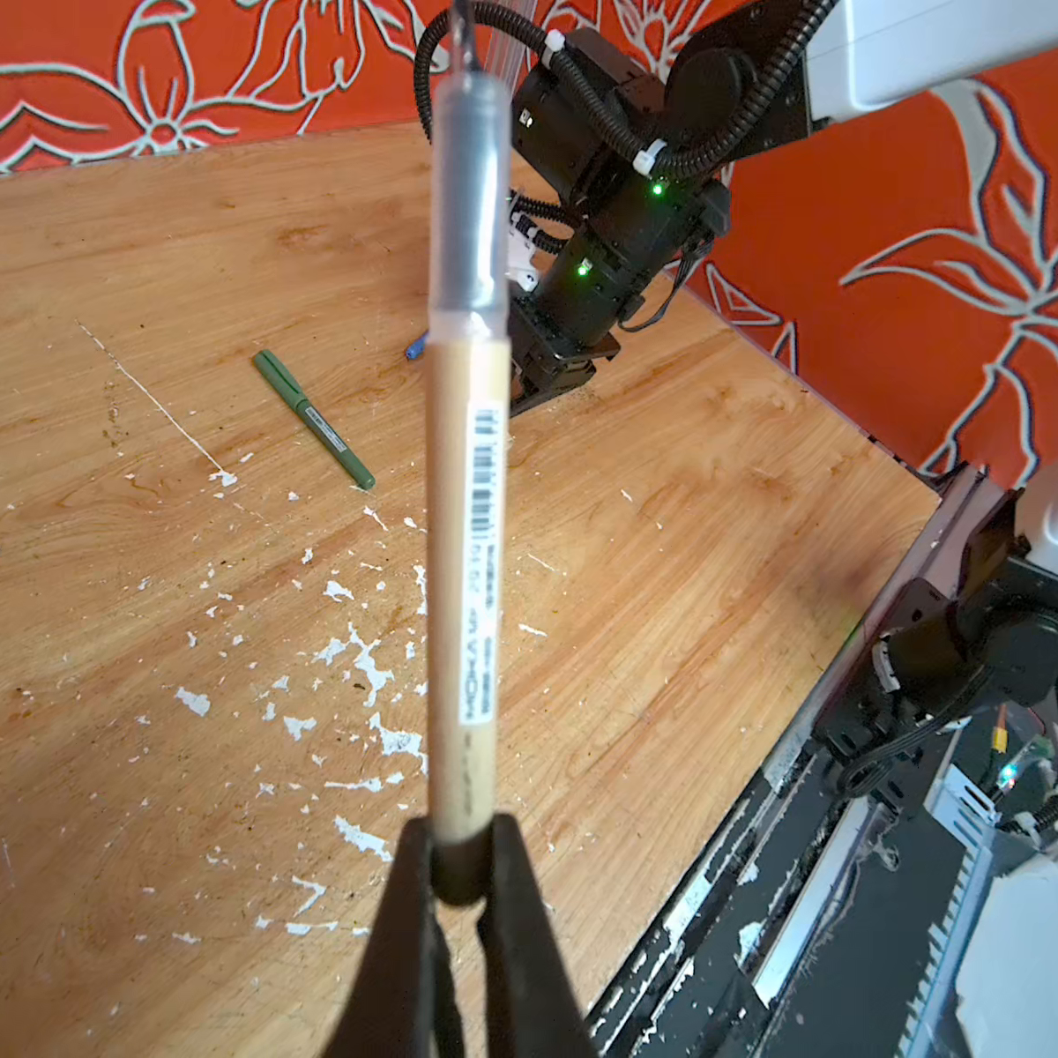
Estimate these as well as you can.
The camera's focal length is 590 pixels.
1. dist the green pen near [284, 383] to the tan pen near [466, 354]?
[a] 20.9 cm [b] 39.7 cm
b
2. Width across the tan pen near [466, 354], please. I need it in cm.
1.0 cm
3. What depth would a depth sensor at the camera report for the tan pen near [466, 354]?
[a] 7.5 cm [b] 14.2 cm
a
